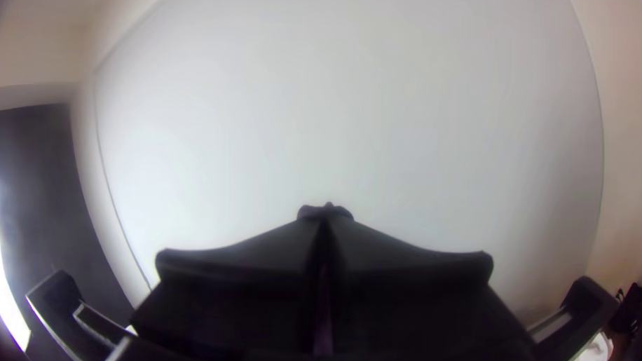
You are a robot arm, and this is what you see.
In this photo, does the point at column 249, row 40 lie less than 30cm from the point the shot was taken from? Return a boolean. false
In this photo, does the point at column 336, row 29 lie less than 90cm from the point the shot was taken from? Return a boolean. true
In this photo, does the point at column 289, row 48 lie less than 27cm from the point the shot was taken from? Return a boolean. false
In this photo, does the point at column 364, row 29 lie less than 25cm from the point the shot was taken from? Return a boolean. false
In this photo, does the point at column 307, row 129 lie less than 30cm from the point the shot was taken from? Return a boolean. false
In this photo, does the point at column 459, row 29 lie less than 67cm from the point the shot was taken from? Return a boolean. true
